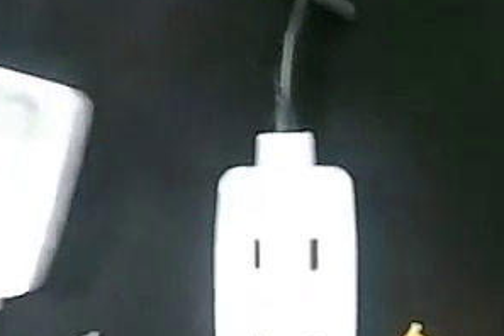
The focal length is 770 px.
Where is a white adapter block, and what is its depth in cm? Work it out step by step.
Position in the image: (287, 212)
Endpoints: (214, 263), (357, 263)
Size in the image = 357 - 214 = 143 px
Actual size: about 2.9 cm
Distance = focal length * actual size / size in the image = 770 * 2.9 / 143 = 15.6 cm
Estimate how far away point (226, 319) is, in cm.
16.4
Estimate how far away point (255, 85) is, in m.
0.178
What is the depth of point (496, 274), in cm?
17.7
